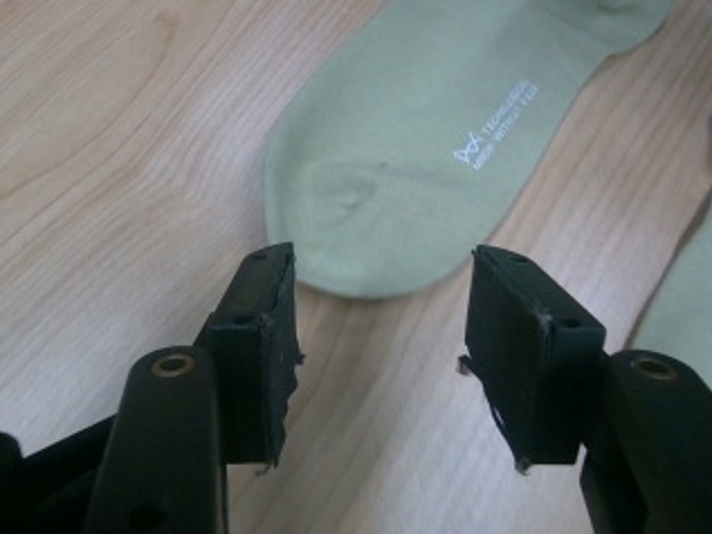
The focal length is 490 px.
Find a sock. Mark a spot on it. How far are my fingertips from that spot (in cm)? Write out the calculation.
Where the fingertips would meet: pixel (380, 302), depth ≈ 11.4 cm
Sock: pixel (414, 131), depth ≈ 16.8 cm
Ahead = object depth − fingertip depth = 16.8 − 11.4 = 5.4 cm
Right of the fingertips ≈ 1.6 cm
Down from the fingertips ≈ -5.5 cm
Distance = √(ahead² + right² + down²) = √(5.4² + 1.6² + (-5.5)²) = 7.9 cm
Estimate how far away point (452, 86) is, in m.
0.174
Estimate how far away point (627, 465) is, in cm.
6.3
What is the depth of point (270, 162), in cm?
15.7
